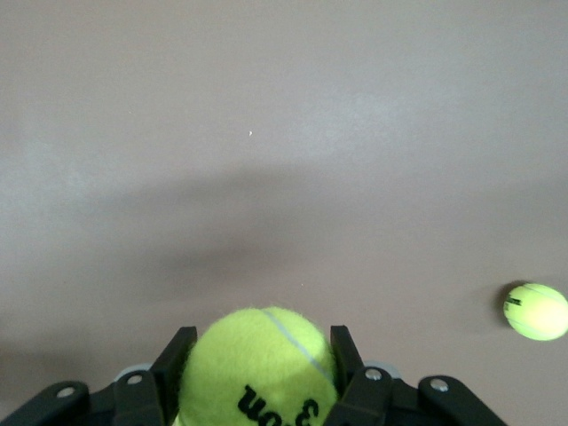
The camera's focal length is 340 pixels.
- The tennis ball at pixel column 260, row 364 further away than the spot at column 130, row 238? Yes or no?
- No
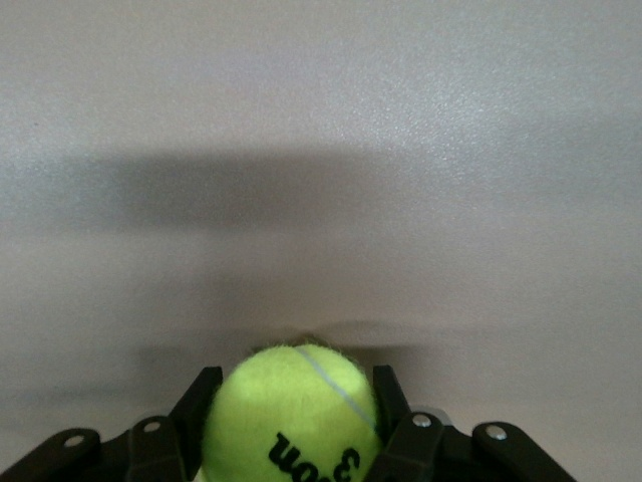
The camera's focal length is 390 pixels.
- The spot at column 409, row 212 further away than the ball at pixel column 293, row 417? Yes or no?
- Yes
